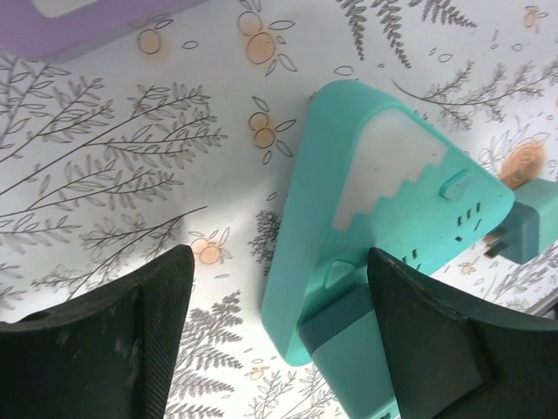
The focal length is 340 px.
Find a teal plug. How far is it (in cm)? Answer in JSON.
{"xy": [527, 231], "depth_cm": 21.3}
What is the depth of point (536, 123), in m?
0.218
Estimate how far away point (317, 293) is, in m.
0.146
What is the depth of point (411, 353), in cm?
9.7
